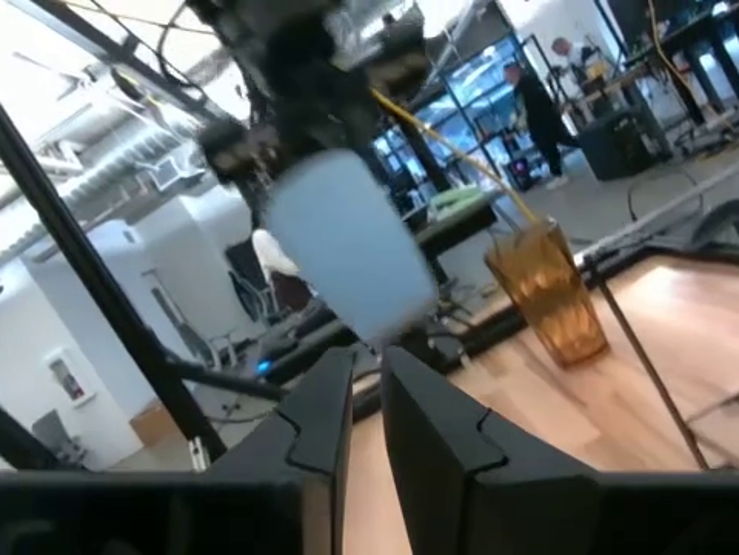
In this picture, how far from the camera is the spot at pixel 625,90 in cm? 445 cm
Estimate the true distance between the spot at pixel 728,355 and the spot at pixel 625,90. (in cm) 470 cm
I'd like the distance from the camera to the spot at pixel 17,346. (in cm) 433 cm
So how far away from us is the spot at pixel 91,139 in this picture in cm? 422 cm
